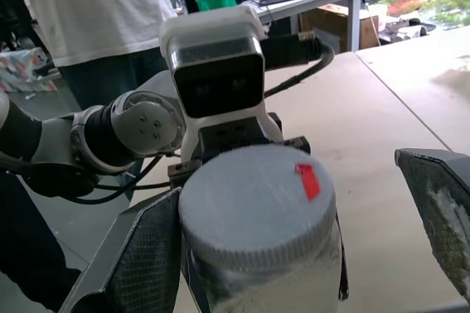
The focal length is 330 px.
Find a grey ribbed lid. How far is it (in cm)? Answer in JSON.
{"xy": [258, 200], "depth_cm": 9.1}
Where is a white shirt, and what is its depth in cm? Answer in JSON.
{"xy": [92, 17], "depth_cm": 91.8}
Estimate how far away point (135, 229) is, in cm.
7.3
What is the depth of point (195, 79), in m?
0.139
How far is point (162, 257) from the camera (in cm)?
8.1
